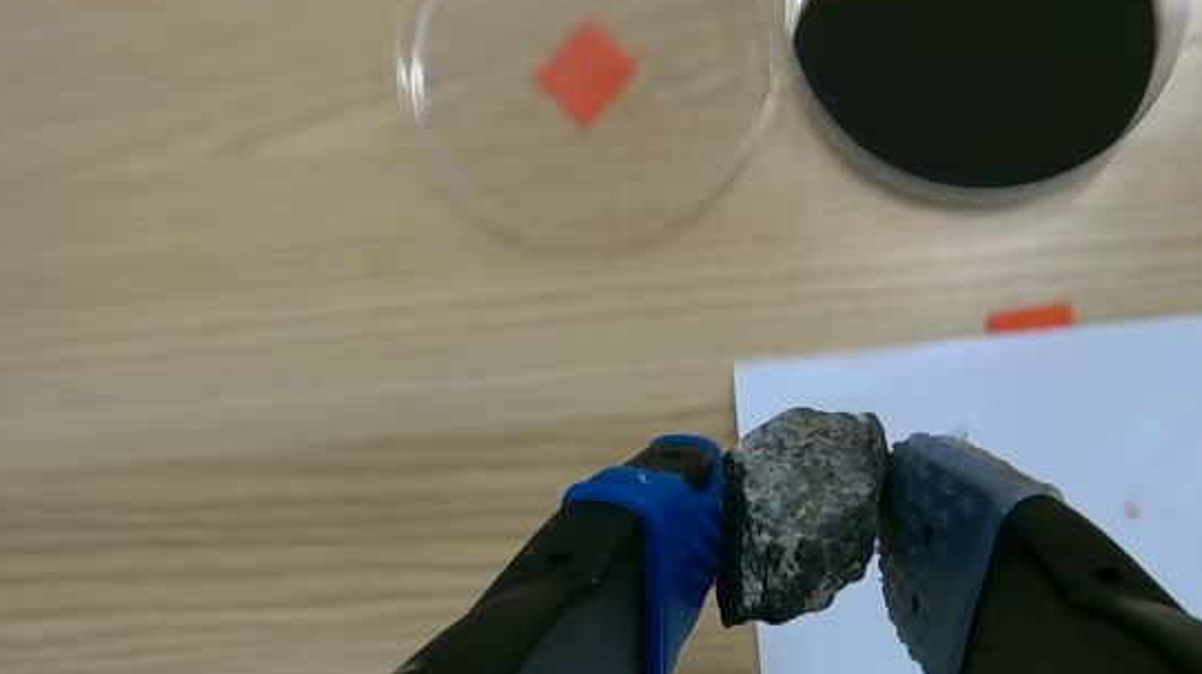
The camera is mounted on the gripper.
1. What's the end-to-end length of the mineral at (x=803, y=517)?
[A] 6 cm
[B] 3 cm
B
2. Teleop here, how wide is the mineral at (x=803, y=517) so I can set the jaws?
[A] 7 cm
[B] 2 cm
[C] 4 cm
B
